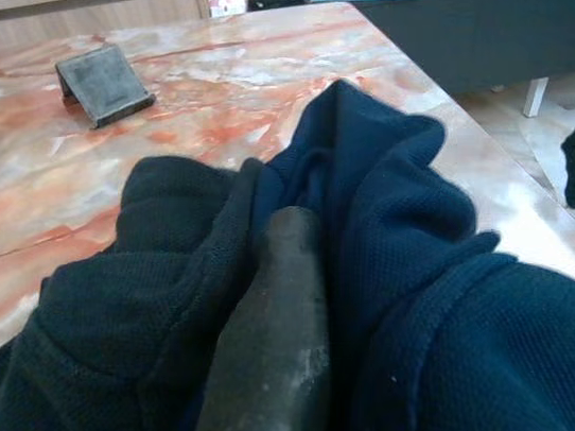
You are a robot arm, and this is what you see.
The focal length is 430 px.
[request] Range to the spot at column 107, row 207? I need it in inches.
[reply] Maybe 9.8 inches.
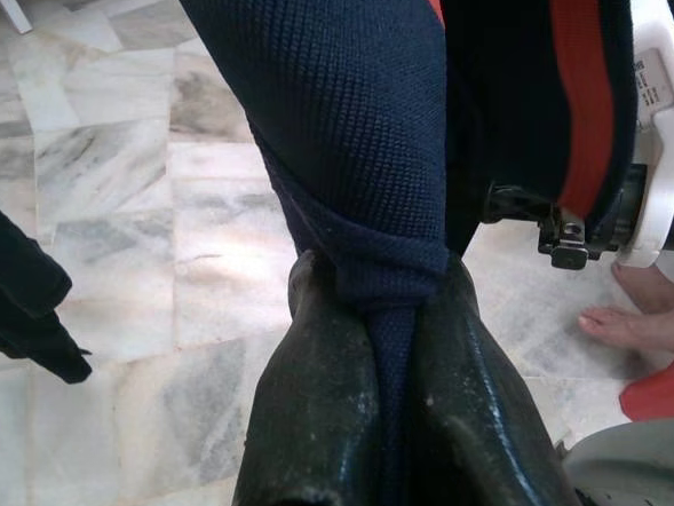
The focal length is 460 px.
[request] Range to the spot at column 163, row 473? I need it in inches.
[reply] Maybe 29.8 inches.
